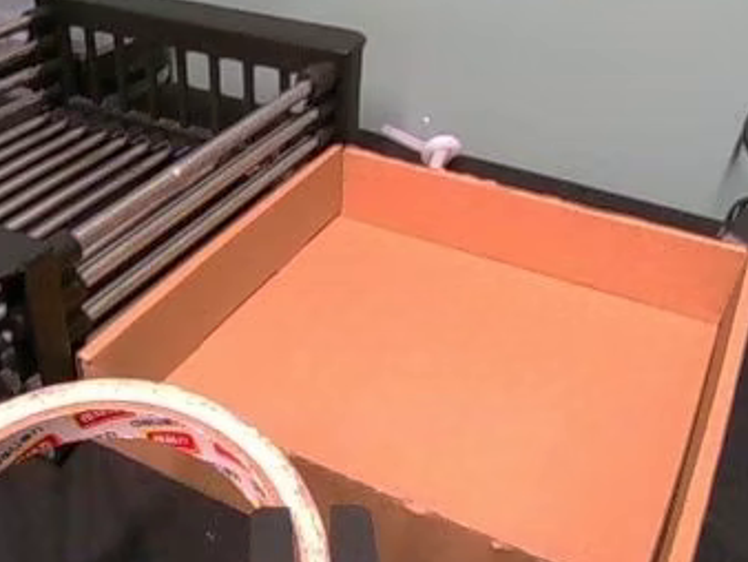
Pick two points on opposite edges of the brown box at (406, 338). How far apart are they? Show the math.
True size ≈ 20.3 cm
Endpoints: (206, 245), (709, 481)
Apparent size = √((709 − 206)² + (481 − 245)²) = 556 px
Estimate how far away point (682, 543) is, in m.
0.235
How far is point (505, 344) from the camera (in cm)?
37.1
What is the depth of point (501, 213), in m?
0.415
